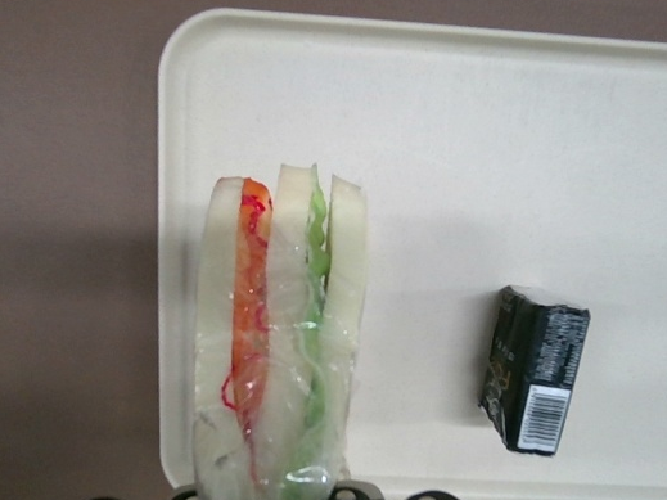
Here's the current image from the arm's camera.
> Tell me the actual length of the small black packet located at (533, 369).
7.5 centimeters.
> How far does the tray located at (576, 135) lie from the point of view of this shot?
26.5 centimeters.
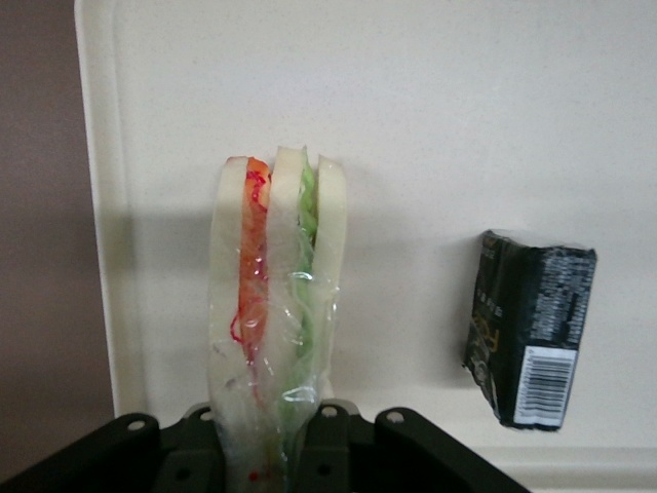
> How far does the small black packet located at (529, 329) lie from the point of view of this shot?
15.1 centimeters.
